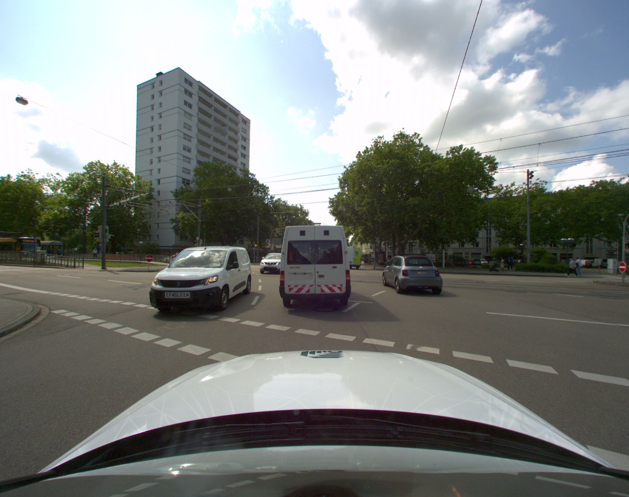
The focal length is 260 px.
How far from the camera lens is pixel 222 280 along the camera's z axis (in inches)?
279

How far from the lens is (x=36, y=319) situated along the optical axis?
608 centimetres

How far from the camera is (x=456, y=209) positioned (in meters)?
37.7

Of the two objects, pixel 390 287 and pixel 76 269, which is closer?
pixel 390 287

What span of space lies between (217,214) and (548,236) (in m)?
62.8

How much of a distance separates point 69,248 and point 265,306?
96.8m

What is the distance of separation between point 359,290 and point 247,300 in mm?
4651

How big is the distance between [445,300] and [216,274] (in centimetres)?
723

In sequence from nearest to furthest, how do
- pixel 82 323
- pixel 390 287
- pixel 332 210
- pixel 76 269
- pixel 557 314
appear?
pixel 82 323, pixel 557 314, pixel 390 287, pixel 76 269, pixel 332 210

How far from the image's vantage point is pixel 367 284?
503 inches

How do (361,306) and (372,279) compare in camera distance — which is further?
(372,279)

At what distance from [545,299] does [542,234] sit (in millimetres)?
56255

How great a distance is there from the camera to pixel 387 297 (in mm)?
8830

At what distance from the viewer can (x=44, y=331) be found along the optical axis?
5.21 m

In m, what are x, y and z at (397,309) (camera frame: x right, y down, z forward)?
(2.25, 1.64, 6.88)

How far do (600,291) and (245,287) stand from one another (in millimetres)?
14934

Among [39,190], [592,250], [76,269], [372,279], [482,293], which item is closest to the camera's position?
[482,293]

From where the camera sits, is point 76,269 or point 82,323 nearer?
point 82,323

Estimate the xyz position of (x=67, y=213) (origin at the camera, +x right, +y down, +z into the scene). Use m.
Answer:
(-51.05, -7.09, 54.03)

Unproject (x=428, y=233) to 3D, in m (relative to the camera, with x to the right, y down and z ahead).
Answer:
(18.77, -2.37, 41.79)

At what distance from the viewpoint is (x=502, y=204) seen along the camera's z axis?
176 feet

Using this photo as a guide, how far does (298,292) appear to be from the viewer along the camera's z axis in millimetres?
6875

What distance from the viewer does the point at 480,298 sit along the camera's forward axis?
8.84m
